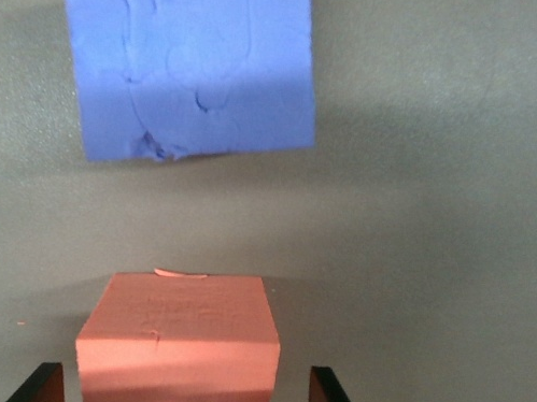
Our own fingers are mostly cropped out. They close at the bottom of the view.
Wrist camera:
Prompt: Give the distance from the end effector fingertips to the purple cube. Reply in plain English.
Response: It's 121 mm.

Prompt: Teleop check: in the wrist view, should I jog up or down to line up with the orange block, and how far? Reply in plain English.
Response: Target offset 22 mm up.

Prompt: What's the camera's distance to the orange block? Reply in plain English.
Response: About 124 mm from the camera.

